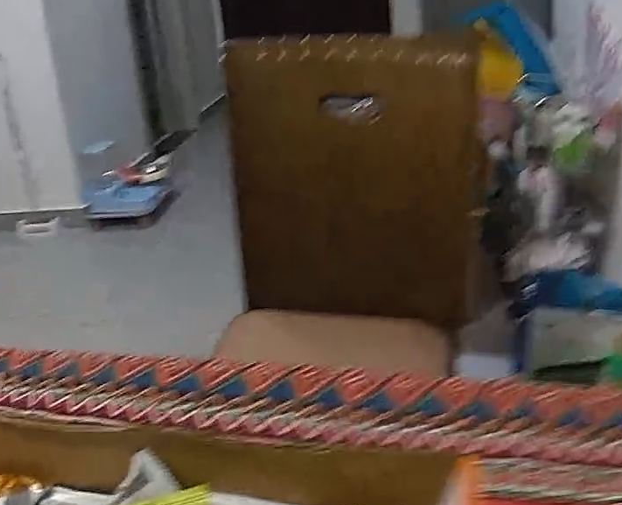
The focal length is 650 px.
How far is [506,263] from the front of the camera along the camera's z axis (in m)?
1.972

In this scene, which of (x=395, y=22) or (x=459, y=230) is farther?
(x=395, y=22)

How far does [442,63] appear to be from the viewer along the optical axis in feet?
3.122

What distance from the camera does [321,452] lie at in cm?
31.3

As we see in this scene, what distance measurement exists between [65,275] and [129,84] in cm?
128.0

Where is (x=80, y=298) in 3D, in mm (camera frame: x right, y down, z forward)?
(-797, 145, 2163)

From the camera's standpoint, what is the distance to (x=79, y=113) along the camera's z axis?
267.3cm

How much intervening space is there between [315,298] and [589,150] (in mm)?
999

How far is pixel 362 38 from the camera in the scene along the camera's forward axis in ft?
3.258

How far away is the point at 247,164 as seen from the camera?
1.025 metres

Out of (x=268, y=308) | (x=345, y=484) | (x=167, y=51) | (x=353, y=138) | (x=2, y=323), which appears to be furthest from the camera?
(x=167, y=51)

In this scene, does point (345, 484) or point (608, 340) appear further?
point (608, 340)

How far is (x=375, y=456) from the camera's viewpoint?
12.11 inches

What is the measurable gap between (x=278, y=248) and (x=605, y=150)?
1.100 m

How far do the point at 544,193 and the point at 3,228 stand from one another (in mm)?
2319

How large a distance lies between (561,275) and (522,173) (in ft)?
1.533

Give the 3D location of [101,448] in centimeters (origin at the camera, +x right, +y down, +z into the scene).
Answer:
(-11.8, 10.8, 34.0)

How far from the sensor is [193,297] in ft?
6.986

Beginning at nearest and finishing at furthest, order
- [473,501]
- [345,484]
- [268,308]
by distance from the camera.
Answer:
[473,501], [345,484], [268,308]

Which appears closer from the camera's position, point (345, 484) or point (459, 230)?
point (345, 484)

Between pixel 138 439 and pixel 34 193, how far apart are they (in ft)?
8.709

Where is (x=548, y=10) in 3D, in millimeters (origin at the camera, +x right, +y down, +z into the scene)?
(1002, -1051, 2497)

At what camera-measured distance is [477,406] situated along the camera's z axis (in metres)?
0.440
